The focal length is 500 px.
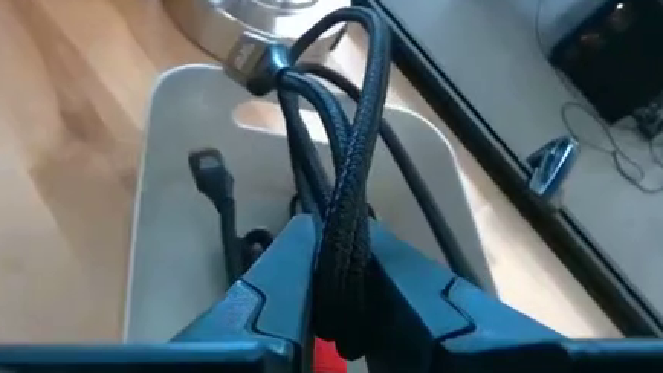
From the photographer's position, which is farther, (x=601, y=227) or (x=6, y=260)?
(x=601, y=227)

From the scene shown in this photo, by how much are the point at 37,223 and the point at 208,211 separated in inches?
2.99

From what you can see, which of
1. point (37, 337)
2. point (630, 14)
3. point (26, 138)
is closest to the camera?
point (37, 337)

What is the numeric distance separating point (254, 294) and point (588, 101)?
2586 millimetres

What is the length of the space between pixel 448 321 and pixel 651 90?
8.232ft

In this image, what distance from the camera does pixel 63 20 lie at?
0.872 feet

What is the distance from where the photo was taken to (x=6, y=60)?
0.782 feet

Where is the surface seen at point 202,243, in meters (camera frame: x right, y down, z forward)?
(-0.061, 0.027, 0.234)

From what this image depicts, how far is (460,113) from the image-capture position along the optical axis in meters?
0.375

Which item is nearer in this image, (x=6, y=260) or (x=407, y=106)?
(x=6, y=260)

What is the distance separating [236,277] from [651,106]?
2503 millimetres

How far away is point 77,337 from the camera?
0.636 ft

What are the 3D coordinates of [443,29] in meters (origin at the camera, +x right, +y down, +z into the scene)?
(0.482, -0.679, 2.155)

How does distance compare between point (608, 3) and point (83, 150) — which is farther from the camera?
point (608, 3)

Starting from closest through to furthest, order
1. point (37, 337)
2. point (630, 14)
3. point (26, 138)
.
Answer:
point (37, 337), point (26, 138), point (630, 14)

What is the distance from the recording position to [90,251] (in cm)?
21.3

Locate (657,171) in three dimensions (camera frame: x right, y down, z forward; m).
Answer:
(1.440, -0.067, 2.294)

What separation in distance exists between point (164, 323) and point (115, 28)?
0.580ft

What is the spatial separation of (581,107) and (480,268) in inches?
93.27

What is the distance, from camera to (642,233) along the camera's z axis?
1992mm

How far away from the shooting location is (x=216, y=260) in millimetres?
233

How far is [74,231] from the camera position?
0.699 feet

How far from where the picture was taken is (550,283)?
34.0cm
